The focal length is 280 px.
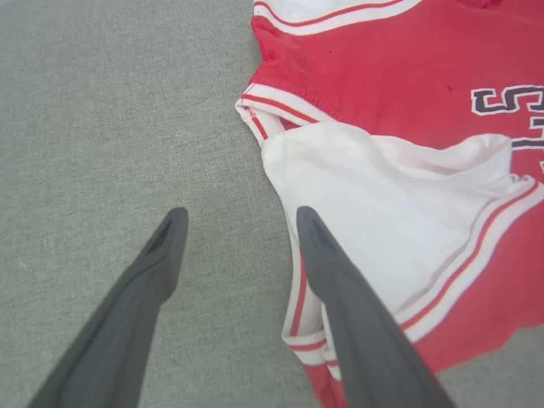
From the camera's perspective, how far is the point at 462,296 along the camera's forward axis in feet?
0.520

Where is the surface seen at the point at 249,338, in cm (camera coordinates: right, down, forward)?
(-1.2, 7.4, 15.5)

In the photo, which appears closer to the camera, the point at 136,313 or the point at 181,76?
the point at 136,313

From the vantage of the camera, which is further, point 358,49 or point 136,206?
point 358,49

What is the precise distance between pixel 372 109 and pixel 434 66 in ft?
0.225

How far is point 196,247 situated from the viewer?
165 mm

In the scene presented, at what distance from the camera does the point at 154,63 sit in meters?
0.205

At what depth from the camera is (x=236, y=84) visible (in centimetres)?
20.1

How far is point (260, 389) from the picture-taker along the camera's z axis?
0.150m

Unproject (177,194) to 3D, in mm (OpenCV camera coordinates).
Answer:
(-60, -7, 173)

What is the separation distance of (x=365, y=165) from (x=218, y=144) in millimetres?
95

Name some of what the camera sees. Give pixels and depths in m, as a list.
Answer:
- garment [401,68]: 0.208 m

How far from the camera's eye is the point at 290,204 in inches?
6.72

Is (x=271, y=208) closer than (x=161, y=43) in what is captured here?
Yes

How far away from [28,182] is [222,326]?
0.523ft

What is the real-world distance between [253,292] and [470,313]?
120 millimetres

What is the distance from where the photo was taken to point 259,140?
0.183m

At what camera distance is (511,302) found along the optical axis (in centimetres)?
16.5
